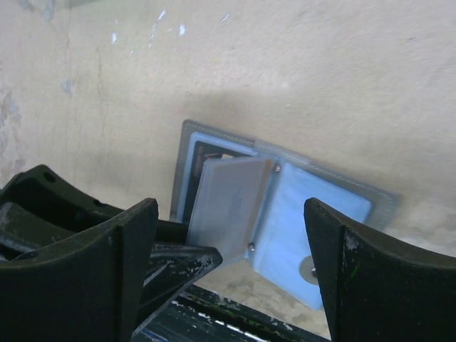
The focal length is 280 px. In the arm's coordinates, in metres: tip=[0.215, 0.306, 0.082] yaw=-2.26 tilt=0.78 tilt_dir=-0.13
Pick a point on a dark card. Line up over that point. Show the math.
Dark card: at (204, 151)
Going straight down, the gripper lands at: (266, 181)
Offset right in the image ≈ -0.048 m
Offset up in the image ≈ 0.017 m
Image right, in the arm's axes = (cos(yaw), sin(yaw)) = (cos(-2.26), sin(-2.26)) = (-0.636, -0.772)
Image up, in the arm's axes = (-sin(yaw), cos(yaw)) = (0.772, -0.636)
Move = offset right · image right + offset up · image up = -0.048 · (-0.636, -0.772) + 0.017 · (0.772, -0.636) = (0.044, 0.026) m
Target = tip + move = (0.215, 0.306) + (0.044, 0.026) = (0.259, 0.332) m
Length of the move = √(0.044² + 0.026²) = 0.051 m
Lined up to begin with (within 0.02 m)? 0.051 ≥ 0.02, so no
